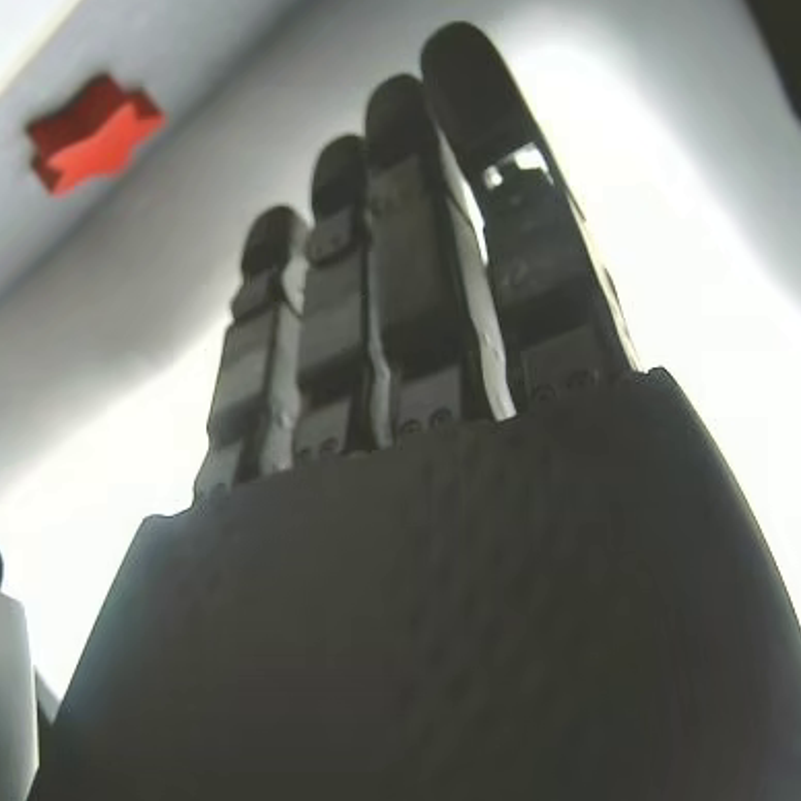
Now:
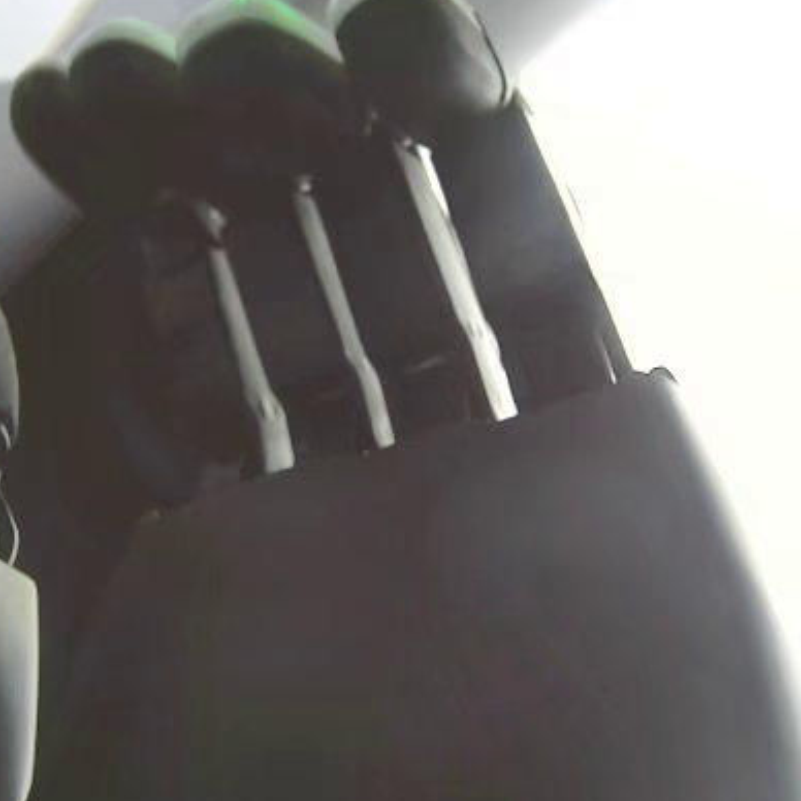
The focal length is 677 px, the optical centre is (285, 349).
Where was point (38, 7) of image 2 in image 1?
out of view
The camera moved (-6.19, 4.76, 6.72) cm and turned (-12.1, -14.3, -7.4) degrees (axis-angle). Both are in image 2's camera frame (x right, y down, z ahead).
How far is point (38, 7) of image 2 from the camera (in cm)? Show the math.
Match in image 1: out of view, so can't triangulate
Depth by eye ≈ 24.0 cm
